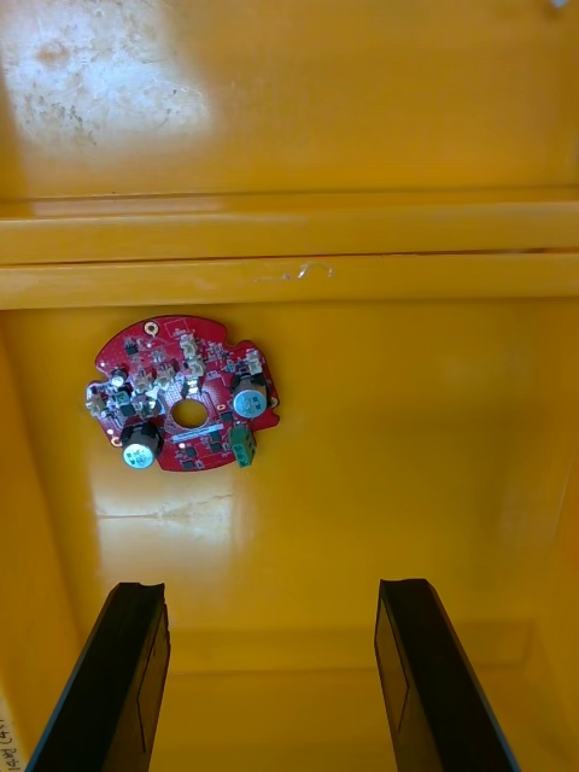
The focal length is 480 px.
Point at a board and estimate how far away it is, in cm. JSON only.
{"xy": [181, 398], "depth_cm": 23.6}
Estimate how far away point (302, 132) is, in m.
0.203
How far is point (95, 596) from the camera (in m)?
0.296
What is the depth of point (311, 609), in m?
0.300
